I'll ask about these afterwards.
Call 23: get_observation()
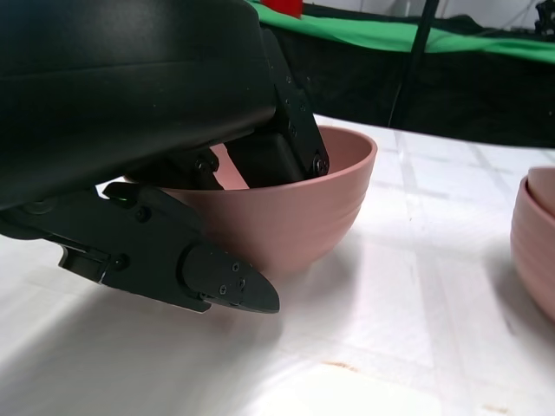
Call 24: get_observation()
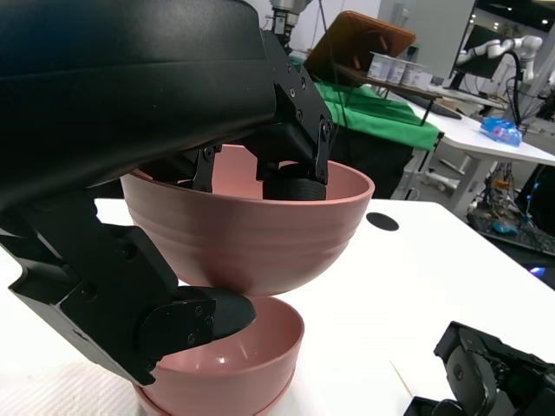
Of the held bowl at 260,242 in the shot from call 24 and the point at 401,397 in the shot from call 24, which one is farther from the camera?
Given the point at 401,397 in the shot from call 24 and the held bowl at 260,242 in the shot from call 24, the farther one from the lens is the point at 401,397 in the shot from call 24.

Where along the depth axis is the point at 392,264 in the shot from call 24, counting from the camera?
The scene depth at the point at 392,264 in the shot from call 24 is 48.9 cm.

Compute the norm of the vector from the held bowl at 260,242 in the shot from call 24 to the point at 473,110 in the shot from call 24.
Between the held bowl at 260,242 in the shot from call 24 and the point at 473,110 in the shot from call 24, the distance is 344.2 cm.

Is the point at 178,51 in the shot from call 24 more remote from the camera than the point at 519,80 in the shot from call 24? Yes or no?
No.

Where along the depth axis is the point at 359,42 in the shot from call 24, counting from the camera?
The point at 359,42 in the shot from call 24 is at a depth of 104.3 cm.

